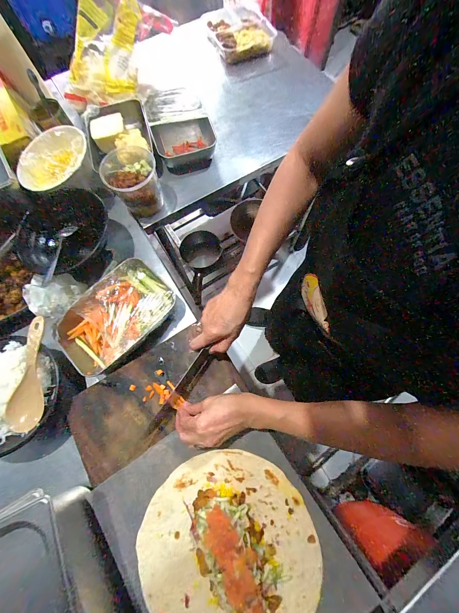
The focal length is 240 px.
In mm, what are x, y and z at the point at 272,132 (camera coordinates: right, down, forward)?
(119, -481, 665)

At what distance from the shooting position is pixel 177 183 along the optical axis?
615 millimetres

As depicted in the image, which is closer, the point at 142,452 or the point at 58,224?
the point at 142,452

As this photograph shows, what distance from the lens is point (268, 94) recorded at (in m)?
0.694

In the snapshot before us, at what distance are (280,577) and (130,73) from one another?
3.721ft

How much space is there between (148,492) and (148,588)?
11.8 centimetres

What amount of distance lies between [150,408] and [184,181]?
54.2cm

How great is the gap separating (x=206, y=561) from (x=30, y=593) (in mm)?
223

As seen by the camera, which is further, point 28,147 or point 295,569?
point 28,147

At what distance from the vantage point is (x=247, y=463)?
0.387 meters

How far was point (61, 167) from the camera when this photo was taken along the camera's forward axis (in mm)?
543

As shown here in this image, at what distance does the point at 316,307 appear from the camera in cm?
34.1

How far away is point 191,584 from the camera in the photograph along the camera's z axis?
34.8 cm

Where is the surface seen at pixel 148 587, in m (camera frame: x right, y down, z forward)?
(-0.119, 0.412, 0.353)

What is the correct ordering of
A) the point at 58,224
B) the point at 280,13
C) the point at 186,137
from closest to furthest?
the point at 58,224
the point at 186,137
the point at 280,13

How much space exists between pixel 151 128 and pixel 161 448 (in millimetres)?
712

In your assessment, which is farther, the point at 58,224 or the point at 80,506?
the point at 58,224

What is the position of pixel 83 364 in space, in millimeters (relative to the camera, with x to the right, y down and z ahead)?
(-286, 113, 472)

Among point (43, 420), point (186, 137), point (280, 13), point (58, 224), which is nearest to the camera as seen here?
point (43, 420)

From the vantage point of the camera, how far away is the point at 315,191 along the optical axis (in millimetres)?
346

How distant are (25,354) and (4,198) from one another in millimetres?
336

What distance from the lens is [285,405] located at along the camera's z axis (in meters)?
0.351

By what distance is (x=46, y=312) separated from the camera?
0.465 metres
